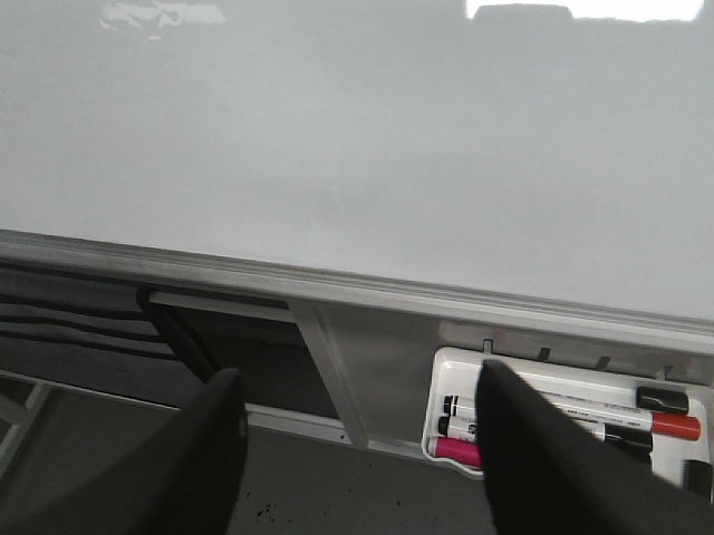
The range from the camera to the point at (285,454) is 108.8 cm.
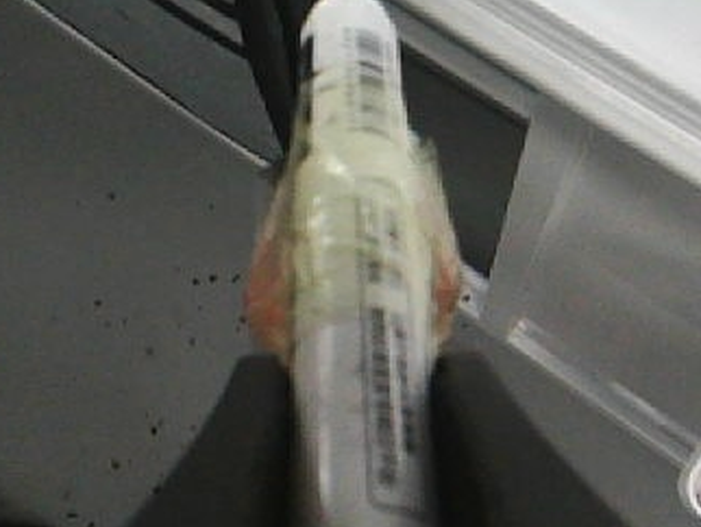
The range from the camera to the point at (355,273) is 11.5 cm.
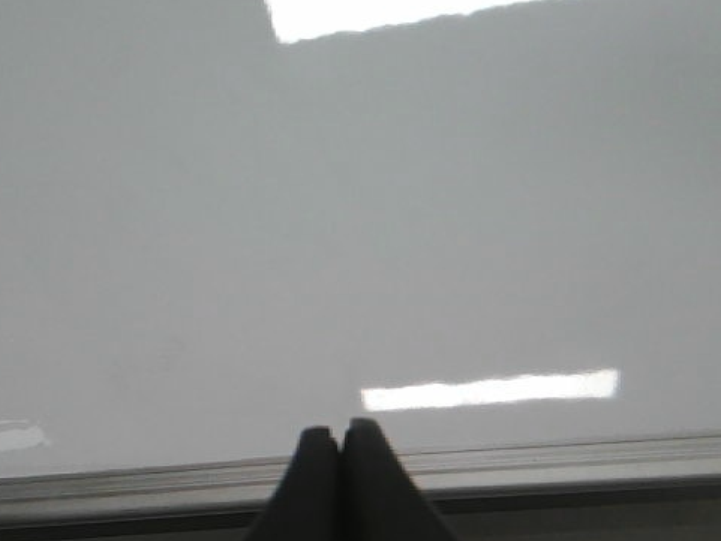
The range from the camera to the point at (24,454) is 32.9 cm.
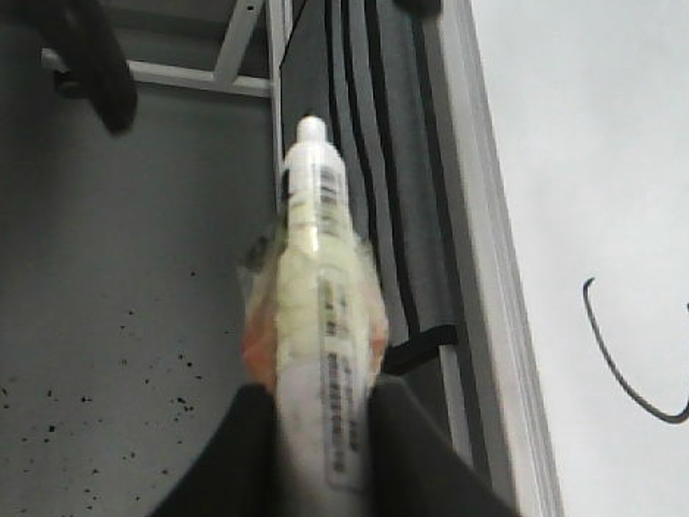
The range from the camera to the point at (25,60) is 116.6 cm.
